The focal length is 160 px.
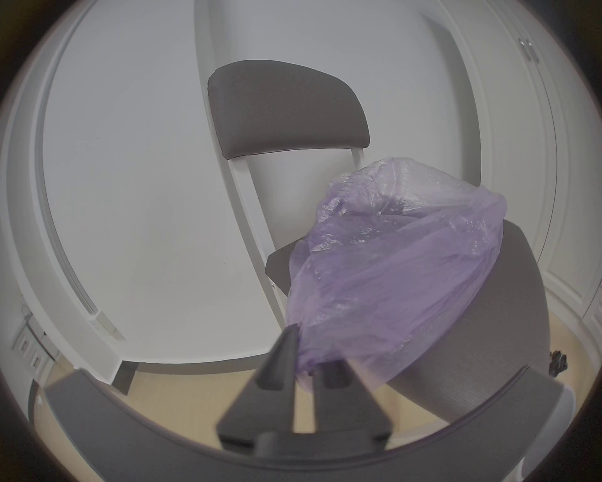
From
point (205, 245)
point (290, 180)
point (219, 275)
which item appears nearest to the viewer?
point (205, 245)

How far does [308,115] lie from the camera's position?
26.4 cm

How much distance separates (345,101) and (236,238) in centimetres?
41.5

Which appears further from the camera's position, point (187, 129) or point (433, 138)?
point (433, 138)

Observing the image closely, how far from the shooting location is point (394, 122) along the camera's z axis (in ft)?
1.756

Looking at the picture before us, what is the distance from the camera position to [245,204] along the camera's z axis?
0.269 m

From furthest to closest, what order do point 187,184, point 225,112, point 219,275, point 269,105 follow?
point 219,275, point 187,184, point 269,105, point 225,112

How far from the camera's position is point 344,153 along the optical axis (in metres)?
0.551

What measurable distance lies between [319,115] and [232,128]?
7.10 inches

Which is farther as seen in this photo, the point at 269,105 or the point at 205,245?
the point at 205,245

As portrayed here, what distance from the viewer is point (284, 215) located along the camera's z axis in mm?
589

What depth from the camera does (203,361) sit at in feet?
1.375

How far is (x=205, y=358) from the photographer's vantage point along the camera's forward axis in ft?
1.363

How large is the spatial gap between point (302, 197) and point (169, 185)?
0.424 metres

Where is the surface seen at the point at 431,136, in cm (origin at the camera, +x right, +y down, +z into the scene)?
(66.2, -53.2, 58.7)

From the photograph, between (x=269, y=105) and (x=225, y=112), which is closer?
(x=225, y=112)

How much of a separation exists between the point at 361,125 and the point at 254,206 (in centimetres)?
34.9

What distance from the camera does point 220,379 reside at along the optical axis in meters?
0.434

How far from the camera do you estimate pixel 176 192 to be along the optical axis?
24.6cm

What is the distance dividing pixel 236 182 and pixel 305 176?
0.346 metres

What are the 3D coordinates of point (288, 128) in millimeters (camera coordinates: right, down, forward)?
(-21, -199, 248)

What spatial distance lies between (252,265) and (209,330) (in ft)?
0.810

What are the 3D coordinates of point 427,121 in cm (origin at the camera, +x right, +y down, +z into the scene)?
(63.1, -60.0, 55.3)
